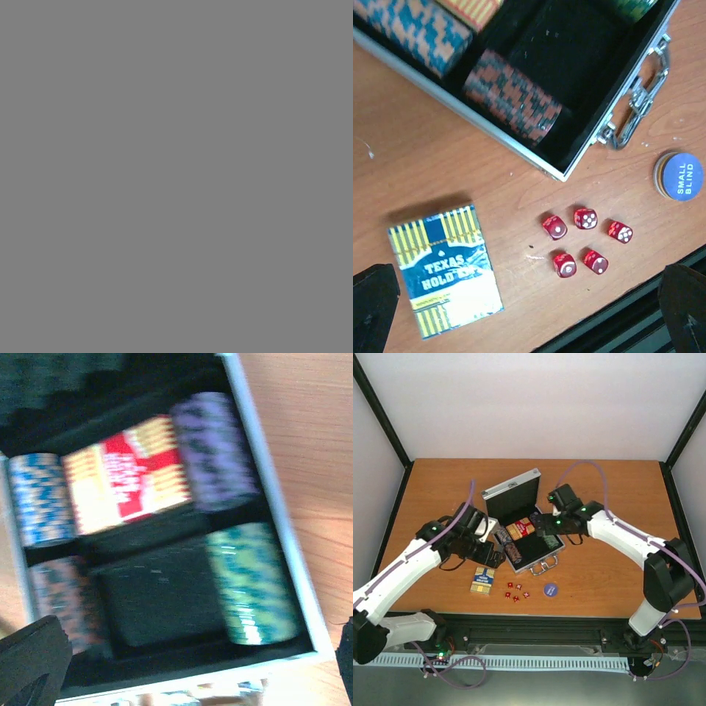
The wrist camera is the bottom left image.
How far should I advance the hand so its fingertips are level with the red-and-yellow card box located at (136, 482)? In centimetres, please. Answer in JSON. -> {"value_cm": 13.1}
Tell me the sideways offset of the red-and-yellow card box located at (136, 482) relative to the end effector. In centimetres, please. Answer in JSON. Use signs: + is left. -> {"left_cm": 4.9}
